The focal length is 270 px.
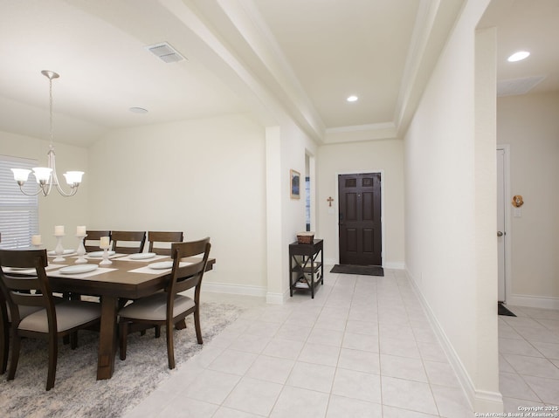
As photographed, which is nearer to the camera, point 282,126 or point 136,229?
point 282,126

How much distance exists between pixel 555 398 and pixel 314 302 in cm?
223

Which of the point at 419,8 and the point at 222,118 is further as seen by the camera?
the point at 222,118

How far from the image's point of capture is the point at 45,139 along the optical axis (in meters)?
4.22

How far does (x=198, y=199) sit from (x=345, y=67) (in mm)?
2678

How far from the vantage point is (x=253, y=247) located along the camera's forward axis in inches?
155

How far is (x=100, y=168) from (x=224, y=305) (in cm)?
335

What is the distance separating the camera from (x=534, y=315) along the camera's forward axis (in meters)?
2.95

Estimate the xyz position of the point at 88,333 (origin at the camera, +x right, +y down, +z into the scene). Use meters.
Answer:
(-1.88, 1.23, 2.70)

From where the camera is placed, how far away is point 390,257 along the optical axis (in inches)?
212

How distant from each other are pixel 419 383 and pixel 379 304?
1537 millimetres

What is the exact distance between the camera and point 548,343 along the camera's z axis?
7.72 feet

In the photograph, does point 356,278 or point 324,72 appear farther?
point 356,278

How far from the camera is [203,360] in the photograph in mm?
2203

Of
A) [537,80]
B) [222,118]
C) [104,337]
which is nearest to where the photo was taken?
[104,337]

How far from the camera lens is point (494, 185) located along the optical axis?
1550 mm

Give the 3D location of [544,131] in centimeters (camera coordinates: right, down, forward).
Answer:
(301, -88, 311)

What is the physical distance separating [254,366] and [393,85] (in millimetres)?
3550

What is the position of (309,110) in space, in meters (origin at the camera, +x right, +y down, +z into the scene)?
(0.46, -1.50, 4.15)

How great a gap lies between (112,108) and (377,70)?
138 inches

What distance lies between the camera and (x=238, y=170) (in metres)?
3.97

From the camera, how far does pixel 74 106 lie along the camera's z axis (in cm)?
370

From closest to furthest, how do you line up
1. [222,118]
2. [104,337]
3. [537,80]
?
[104,337], [537,80], [222,118]
